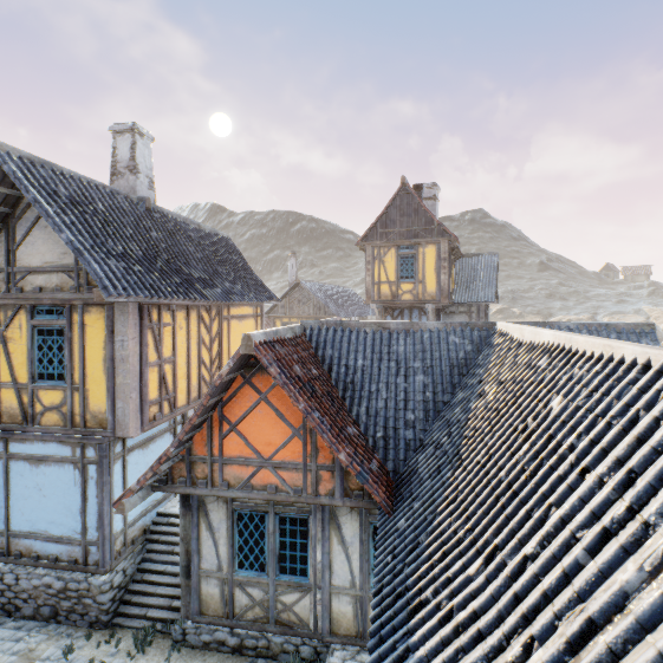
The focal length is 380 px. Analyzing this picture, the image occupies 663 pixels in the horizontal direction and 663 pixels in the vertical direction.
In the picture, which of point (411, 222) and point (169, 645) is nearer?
point (169, 645)

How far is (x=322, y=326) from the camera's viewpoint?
9219 mm

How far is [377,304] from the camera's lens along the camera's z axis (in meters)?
19.2

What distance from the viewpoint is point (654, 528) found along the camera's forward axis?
2235mm

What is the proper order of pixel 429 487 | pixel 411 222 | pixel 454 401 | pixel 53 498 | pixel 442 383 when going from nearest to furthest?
pixel 429 487 → pixel 454 401 → pixel 442 383 → pixel 53 498 → pixel 411 222

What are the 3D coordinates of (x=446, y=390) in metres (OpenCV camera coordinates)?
(2.39, 1.21, 7.84)

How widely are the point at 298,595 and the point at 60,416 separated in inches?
252

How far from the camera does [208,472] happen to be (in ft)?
23.7

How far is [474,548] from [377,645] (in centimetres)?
135

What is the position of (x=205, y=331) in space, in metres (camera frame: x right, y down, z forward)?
(-3.73, -0.02, 11.35)

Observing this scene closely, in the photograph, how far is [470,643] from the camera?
2875 millimetres

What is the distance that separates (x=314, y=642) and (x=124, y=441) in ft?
19.0

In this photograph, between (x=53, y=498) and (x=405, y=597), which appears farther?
(x=53, y=498)

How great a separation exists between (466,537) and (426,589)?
634mm

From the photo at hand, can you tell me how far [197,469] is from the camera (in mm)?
7310

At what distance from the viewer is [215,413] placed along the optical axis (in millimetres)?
7167

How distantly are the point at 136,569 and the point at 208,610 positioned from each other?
7.94 ft

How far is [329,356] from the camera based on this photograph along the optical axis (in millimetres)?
8677

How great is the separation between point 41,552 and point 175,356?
16.7 feet

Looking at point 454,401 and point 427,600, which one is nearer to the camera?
point 427,600

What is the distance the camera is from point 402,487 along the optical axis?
255 inches

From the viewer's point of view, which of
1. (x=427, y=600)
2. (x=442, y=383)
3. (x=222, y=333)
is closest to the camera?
(x=427, y=600)

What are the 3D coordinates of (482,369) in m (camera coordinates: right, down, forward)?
(2.91, 0.71, 7.21)
